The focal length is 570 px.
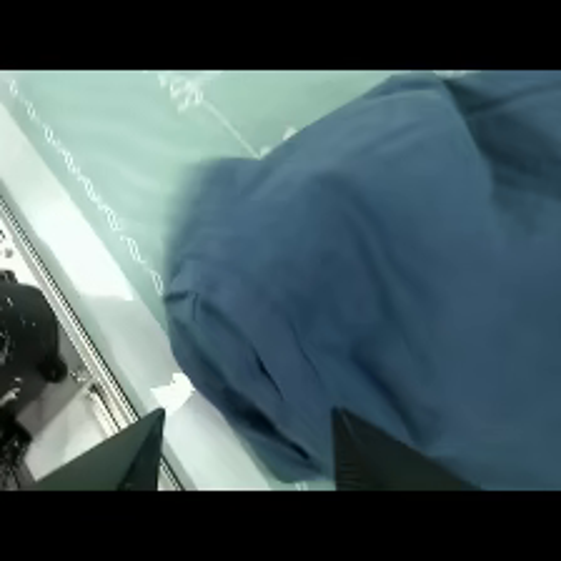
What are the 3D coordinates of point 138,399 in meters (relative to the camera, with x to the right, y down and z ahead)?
(-0.079, 0.066, 0.432)

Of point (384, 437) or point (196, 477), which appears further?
point (196, 477)

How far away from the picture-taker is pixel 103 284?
0.457m

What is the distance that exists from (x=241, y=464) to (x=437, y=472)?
255 mm

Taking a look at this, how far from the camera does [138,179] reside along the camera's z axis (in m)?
0.443

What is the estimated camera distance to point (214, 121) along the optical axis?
1.348 ft

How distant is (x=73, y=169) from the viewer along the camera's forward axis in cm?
48.0

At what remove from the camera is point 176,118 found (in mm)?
428

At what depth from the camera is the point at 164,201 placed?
1.407 feet

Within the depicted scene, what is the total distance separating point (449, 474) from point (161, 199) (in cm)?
33.4

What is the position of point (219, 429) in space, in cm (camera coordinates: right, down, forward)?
(-1.7, 8.1, 39.5)

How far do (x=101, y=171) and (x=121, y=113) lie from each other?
48 millimetres

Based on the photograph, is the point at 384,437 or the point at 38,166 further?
the point at 38,166

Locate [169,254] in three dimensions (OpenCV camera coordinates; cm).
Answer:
(-5.4, -4.3, 41.9)

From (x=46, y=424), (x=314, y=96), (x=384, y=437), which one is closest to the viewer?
(x=384, y=437)

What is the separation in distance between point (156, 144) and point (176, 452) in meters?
0.230

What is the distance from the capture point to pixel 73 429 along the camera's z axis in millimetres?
478

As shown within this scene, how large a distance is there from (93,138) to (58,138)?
42 mm

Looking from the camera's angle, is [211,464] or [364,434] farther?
[211,464]

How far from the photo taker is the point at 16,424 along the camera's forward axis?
511mm

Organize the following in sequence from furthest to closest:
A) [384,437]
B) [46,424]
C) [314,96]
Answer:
1. [46,424]
2. [314,96]
3. [384,437]

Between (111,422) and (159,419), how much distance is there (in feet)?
0.938

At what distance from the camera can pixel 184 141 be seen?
423 millimetres
